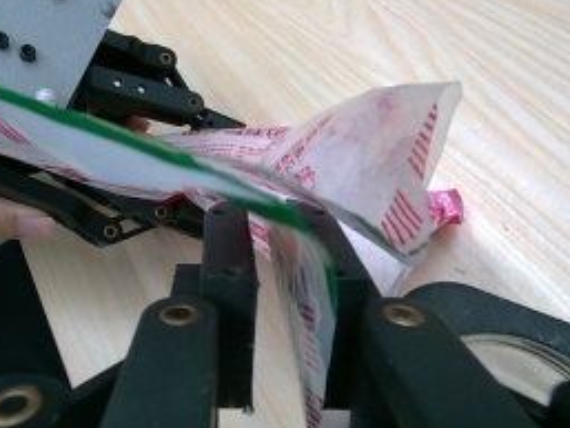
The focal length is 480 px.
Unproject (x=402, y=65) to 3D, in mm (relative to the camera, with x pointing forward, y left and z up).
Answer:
(285, -66, 85)

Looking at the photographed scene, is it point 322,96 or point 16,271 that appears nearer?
point 322,96

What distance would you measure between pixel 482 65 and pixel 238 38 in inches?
5.77

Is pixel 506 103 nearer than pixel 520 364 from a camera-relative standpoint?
No

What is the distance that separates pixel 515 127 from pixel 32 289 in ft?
1.088

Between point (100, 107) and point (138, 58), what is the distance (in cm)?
2.6

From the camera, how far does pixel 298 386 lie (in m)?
0.214

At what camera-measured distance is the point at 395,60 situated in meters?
0.288

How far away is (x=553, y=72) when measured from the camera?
270 millimetres

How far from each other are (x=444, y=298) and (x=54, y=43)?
5.26 inches

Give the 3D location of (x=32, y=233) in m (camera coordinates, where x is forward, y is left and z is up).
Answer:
(0.187, 0.104, -0.008)

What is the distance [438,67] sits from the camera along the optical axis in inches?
11.08

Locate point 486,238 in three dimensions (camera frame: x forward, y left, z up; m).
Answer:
(0.234, -0.091, -0.011)

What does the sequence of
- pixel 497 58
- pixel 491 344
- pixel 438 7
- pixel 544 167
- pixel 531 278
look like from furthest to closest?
1. pixel 438 7
2. pixel 497 58
3. pixel 544 167
4. pixel 531 278
5. pixel 491 344

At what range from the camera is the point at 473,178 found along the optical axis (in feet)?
0.815

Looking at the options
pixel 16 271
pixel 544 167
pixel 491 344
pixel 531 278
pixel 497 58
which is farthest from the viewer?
pixel 16 271

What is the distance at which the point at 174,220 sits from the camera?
0.664 feet

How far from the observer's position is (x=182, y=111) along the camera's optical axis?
0.667ft

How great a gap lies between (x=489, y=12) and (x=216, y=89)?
165 millimetres

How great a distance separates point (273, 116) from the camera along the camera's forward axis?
0.282 metres

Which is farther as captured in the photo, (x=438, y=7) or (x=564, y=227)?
(x=438, y=7)

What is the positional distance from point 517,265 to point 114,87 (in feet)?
0.621

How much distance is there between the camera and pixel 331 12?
31.3cm
